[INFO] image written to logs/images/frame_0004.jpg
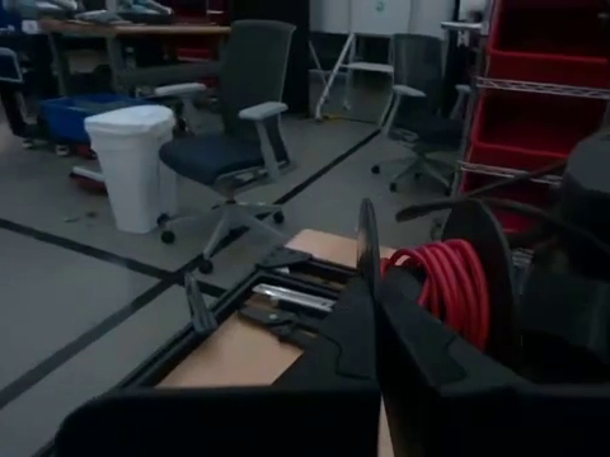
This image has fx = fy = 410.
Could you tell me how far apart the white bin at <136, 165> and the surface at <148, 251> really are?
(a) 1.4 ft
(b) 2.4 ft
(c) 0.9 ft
(a) 1.4 ft
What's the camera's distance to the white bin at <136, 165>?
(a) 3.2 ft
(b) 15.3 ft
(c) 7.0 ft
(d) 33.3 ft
(c) 7.0 ft
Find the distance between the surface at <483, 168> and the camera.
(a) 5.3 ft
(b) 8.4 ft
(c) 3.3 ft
(a) 5.3 ft
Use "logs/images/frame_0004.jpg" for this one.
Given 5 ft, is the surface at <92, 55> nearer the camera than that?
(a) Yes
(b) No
(b) No
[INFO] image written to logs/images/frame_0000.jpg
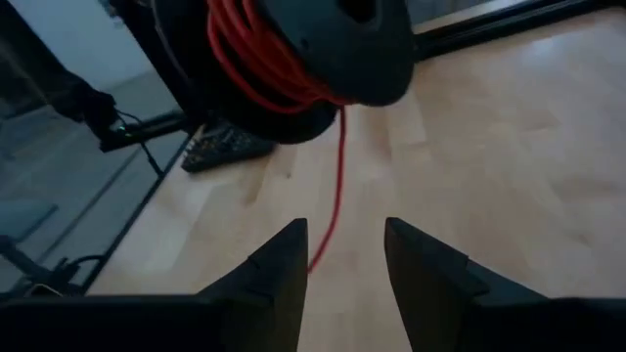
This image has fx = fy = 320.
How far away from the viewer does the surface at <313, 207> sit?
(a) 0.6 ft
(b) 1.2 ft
(b) 1.2 ft
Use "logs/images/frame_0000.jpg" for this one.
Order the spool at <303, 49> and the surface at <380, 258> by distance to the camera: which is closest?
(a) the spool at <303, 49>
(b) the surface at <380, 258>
(a) the spool at <303, 49>
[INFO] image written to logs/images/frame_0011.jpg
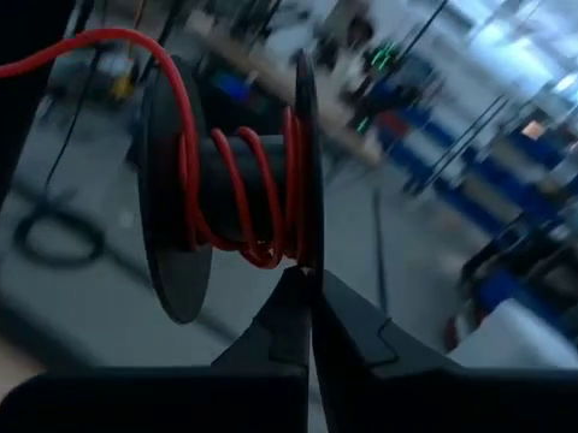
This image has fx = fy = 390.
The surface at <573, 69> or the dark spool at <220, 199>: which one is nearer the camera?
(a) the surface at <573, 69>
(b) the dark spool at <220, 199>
(b) the dark spool at <220, 199>
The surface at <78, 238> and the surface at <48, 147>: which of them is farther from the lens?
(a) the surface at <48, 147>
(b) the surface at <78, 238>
(a) the surface at <48, 147>
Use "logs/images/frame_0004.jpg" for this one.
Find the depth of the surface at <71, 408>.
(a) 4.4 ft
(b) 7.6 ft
(a) 4.4 ft
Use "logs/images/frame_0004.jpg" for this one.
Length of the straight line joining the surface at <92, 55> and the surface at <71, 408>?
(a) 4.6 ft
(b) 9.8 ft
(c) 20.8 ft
(b) 9.8 ft
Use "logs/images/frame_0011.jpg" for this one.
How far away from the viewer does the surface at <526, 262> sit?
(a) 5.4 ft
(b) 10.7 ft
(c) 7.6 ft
(b) 10.7 ft
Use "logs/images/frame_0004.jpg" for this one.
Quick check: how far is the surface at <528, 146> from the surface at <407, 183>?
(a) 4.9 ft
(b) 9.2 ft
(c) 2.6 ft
(a) 4.9 ft
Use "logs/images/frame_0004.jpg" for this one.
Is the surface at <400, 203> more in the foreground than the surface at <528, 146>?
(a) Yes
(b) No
(b) No
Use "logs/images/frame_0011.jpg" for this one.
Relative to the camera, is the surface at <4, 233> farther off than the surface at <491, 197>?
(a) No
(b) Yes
(a) No
